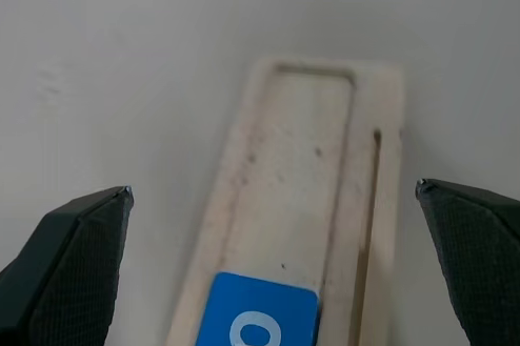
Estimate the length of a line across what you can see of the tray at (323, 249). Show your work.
True size ~ 6.1 cm
Edge pixels: (198, 239), (394, 256)
Size in pixels = sqrt((394 - 198)**2 + (256 - 239)**2) = 197 px
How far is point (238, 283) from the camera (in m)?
0.12
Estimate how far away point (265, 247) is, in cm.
13.2
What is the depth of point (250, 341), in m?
0.11
